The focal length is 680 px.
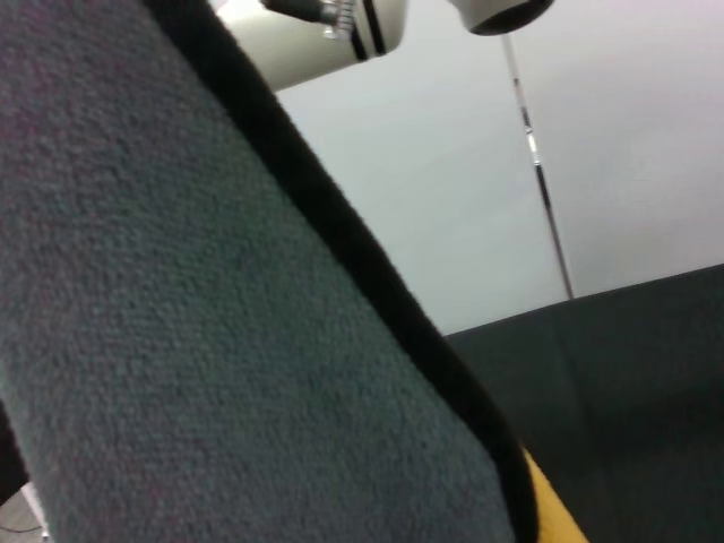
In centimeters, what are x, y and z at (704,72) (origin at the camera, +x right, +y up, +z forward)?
(29.8, 17.9, 61.6)

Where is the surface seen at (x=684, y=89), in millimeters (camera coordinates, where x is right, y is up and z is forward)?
(283, 165, 622)

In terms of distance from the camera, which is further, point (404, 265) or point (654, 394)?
point (404, 265)

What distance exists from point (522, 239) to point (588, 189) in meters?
0.079

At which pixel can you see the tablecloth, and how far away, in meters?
(634, 362), 0.558 meters

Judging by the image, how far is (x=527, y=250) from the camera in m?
0.691

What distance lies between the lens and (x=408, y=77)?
2.153 feet

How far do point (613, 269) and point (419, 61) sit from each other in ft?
0.913

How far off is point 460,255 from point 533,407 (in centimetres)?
20.8

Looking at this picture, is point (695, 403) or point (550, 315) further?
point (550, 315)

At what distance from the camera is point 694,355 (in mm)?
541

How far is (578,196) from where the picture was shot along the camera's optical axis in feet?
2.180

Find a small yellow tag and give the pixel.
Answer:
[549, 502]

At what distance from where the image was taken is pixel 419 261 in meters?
0.718

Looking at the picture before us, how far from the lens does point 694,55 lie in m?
0.613

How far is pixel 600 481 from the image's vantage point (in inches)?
17.39

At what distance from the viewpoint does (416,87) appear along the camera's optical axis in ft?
2.159

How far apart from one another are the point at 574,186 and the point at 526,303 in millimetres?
129

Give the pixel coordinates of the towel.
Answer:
(227, 328)

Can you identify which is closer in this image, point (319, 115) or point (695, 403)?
point (695, 403)
